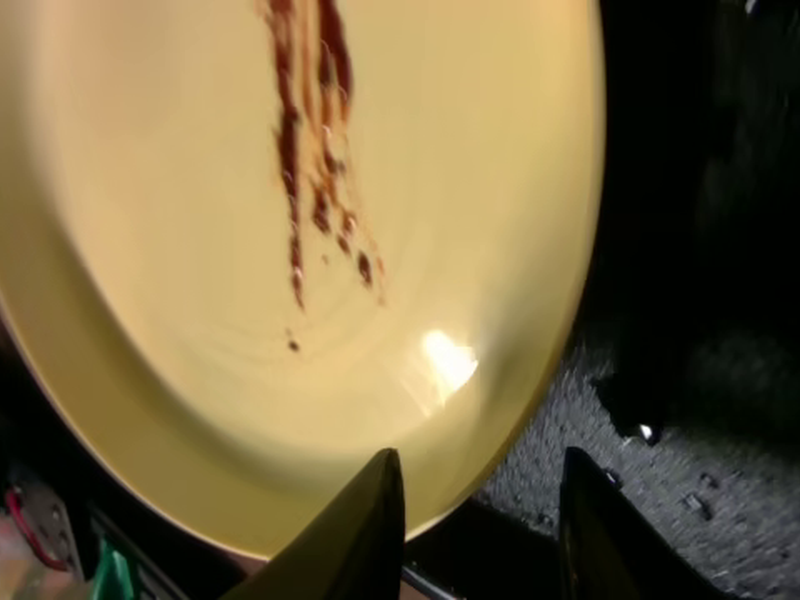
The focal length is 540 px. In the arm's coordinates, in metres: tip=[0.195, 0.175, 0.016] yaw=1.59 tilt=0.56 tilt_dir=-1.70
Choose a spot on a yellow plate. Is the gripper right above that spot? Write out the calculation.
Yellow plate: pixel (115, 105)
Going straight down, the gripper lands at: (541, 422)
Offset right in the picture ≈ -0.131 m
Offset up in the picture ≈ 0.064 m
Picture right, in the arm's axes = (cos(yaw), sin(yaw)) = (cos(1.59), sin(1.59)) = (-0.019, 1.000)
Picture up, in the arm's axes = (-sin(yaw), cos(yaw)) = (-1.000, -0.019)
Move = offset right · picture right + offset up · picture up = -0.131 · (-0.019, 1.000) + 0.064 · (-1.000, -0.019) = (-0.062, -0.132) m
Goal = tip + move = (0.195, 0.175) + (-0.062, -0.132) = (0.133, 0.043) m
Length of the move = √((-0.062)² + (-0.132)²) = 0.146 m
Lined up (within 0.02 m)? 0.146 ≥ 0.02, so no
